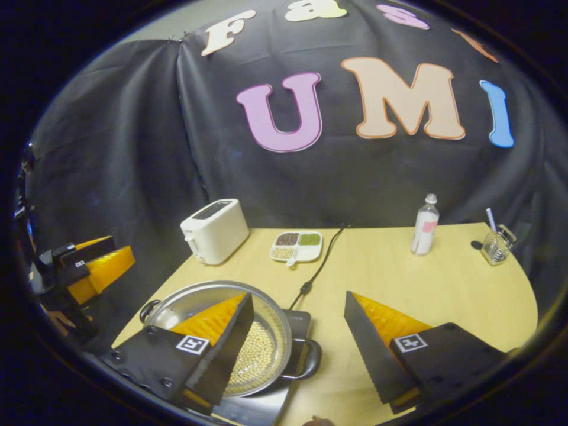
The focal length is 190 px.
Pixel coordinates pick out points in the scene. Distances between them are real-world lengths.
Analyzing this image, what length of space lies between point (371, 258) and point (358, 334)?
42.3cm

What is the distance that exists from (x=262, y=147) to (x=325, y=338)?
0.642m

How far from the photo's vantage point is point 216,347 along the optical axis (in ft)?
0.218

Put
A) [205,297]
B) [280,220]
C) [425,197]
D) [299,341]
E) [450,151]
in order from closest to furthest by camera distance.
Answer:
[299,341] → [205,297] → [450,151] → [425,197] → [280,220]

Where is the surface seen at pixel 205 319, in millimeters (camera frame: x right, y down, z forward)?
(-52, 76, 94)

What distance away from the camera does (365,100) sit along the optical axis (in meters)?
0.409

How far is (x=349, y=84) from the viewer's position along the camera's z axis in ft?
1.311

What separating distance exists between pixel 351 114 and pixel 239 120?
377 millimetres

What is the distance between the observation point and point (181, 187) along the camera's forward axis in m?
0.689

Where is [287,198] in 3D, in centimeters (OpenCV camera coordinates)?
(1.1, -6.0, 68.3)

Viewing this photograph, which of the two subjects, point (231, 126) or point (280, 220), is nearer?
point (231, 126)

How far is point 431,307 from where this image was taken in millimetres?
264

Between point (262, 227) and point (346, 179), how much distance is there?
41.4cm

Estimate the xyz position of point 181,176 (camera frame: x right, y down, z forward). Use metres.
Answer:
(-0.426, -0.175, 0.688)

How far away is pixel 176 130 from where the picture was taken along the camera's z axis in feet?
2.049

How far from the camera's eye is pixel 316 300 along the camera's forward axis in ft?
1.242

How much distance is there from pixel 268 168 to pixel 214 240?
0.330 metres

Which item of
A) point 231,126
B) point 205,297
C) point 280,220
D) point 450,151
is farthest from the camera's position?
point 280,220

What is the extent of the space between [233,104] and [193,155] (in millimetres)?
315

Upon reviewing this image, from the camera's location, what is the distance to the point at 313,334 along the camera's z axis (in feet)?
0.967

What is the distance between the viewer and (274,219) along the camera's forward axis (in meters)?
0.754

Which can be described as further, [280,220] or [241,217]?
[280,220]

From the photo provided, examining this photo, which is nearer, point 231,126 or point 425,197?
point 425,197
